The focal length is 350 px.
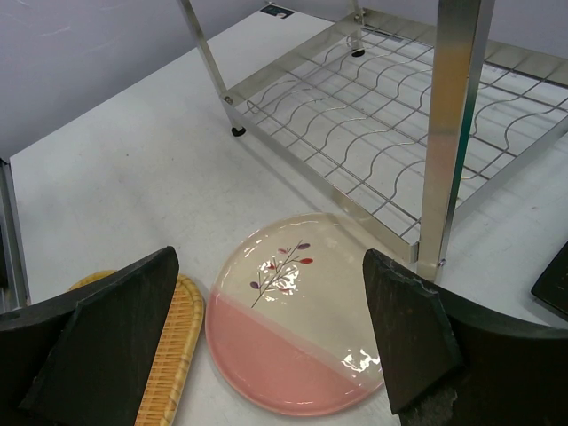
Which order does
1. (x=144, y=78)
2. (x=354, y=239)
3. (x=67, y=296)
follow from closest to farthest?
(x=67, y=296) < (x=354, y=239) < (x=144, y=78)

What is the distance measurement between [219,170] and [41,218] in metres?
0.32

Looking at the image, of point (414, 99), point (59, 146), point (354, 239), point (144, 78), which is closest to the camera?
point (354, 239)

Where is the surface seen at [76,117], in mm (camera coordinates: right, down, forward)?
(-487, -236, 807)

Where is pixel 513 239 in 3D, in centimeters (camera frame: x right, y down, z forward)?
(22.6, 2.1, 34.0)

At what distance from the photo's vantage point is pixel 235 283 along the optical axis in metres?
0.38

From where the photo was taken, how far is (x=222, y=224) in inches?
17.84

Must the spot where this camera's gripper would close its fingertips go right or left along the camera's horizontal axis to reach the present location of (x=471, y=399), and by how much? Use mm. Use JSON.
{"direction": "right", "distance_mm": 43}

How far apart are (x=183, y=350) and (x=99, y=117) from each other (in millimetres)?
602

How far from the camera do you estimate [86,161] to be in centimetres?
64.3

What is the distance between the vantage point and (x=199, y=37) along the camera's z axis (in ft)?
1.46

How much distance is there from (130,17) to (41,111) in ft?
0.94

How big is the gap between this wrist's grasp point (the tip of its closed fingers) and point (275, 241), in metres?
0.26

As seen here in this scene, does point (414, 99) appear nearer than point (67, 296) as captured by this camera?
No

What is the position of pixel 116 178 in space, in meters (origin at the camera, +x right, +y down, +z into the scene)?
(-0.282, -0.066, 0.581)

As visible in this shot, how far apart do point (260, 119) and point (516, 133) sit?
0.36m

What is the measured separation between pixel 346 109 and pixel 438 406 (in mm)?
500

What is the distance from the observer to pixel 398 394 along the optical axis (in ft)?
0.35

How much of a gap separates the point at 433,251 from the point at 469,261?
0.10m

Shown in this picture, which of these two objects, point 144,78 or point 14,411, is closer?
point 14,411

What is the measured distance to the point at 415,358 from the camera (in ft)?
0.30

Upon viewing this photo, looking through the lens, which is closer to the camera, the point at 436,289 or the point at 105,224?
the point at 436,289

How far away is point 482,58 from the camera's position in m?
0.15

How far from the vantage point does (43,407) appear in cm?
7.1

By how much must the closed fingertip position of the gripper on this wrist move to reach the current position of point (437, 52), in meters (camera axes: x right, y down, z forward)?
(0.076, -0.092, 0.008)

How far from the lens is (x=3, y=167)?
2.373ft

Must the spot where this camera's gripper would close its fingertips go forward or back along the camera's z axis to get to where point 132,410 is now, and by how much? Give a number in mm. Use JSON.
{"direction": "back", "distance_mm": 42}
